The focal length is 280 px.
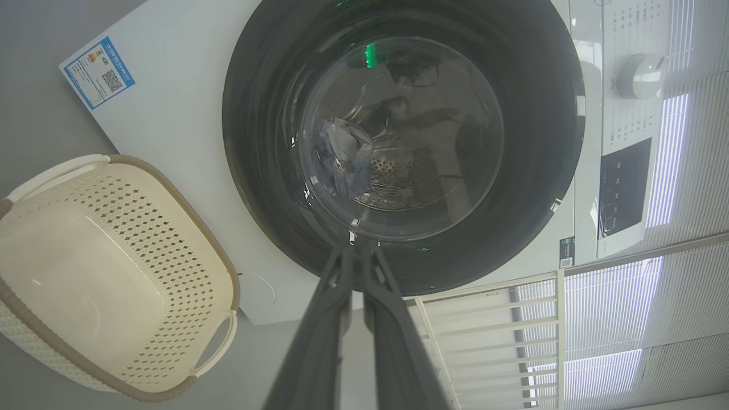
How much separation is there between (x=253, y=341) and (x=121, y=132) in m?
0.482

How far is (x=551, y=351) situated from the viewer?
1.423 meters

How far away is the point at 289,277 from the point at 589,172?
0.514 meters

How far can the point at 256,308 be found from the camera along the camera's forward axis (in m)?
0.568

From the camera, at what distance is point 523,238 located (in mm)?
394

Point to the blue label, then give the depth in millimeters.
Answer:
[99, 72], 368 millimeters

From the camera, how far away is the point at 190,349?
375 millimetres

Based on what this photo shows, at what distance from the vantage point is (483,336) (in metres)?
1.463

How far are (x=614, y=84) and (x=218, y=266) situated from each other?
2.001 feet

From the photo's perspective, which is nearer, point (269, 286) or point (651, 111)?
point (651, 111)

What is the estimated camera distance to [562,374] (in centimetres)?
149.4

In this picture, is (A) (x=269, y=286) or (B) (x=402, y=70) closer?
(B) (x=402, y=70)

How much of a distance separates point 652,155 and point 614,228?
12.3cm

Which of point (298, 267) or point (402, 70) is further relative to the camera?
point (298, 267)

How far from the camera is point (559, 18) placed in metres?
0.274

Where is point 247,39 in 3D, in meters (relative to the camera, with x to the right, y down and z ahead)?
(-0.133, -0.182, 0.311)

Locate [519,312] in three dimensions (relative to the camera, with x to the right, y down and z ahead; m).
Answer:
(0.779, 0.573, 1.365)

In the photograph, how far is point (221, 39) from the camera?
1.102 feet
